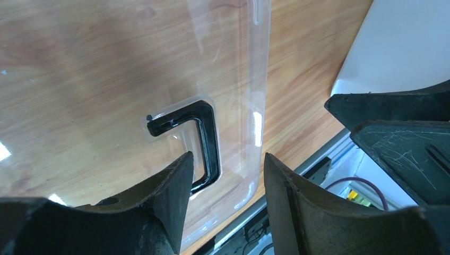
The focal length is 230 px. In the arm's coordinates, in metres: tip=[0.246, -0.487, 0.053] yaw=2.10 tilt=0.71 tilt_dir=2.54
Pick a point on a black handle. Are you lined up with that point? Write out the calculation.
Black handle: pixel (197, 111)
Going straight down, the gripper lands at: (213, 144)
Offset right in the picture ~ -0.011 m
Offset up in the picture ~ 0.029 m
Picture right, in the arm's axes = (cos(yaw), sin(yaw)) = (cos(2.10), sin(2.10)) = (-0.505, 0.863)
Picture up, in the arm's axes = (-sin(yaw), cos(yaw)) = (-0.863, -0.505)
Move = offset right * picture right + offset up * picture up = -0.011 * (-0.505, 0.863) + 0.029 * (-0.863, -0.505) = (-0.019, -0.024) m
Target = tip + move = (0.246, -0.487) + (-0.019, -0.024) = (0.227, -0.511) m
Distance to move = sqrt((-0.019)**2 + (-0.024)**2) = 0.031 m
Lined up (within 0.02 m)? 0.031 >= 0.02, so no
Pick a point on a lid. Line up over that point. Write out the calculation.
Lid: pixel (110, 62)
Going straight down, the gripper lands at: (213, 144)
Offset right in the picture ~ -0.047 m
Offset up in the picture ~ 0.061 m
Picture right, in the arm's axes = (cos(yaw), sin(yaw)) = (cos(2.10), sin(2.10)) = (-0.505, 0.863)
Picture up, in the arm's axes = (-sin(yaw), cos(yaw)) = (-0.863, -0.505)
Move = offset right * picture right + offset up * picture up = -0.047 * (-0.505, 0.863) + 0.061 * (-0.863, -0.505) = (-0.029, -0.071) m
Target = tip + move = (0.246, -0.487) + (-0.029, -0.071) = (0.217, -0.558) m
Distance to move = sqrt((-0.029)**2 + (-0.071)**2) = 0.077 m
Lined up already (within 0.02 m)? 0.077 >= 0.02, so no
